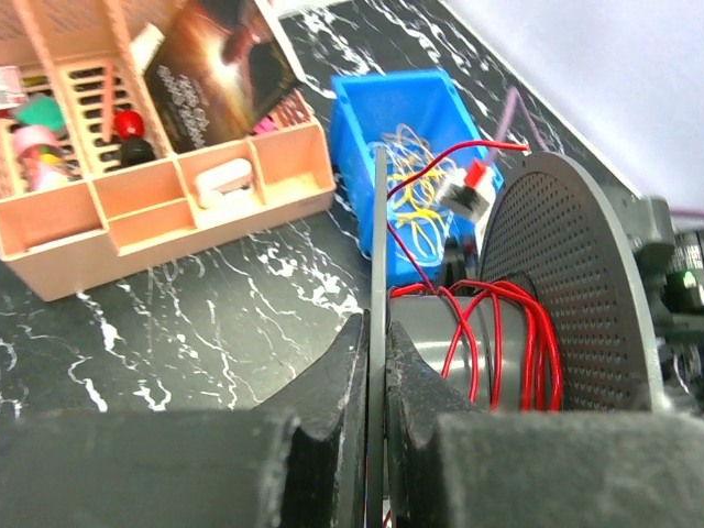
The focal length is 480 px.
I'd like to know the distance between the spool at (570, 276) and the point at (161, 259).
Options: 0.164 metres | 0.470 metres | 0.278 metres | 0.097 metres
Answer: 0.470 metres
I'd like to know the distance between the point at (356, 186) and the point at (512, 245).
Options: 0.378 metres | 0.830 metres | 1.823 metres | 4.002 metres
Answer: 0.378 metres
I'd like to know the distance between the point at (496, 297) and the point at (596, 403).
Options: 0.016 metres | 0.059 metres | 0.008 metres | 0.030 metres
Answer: 0.059 metres
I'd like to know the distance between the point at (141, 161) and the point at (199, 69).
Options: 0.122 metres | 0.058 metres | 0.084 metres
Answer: 0.122 metres
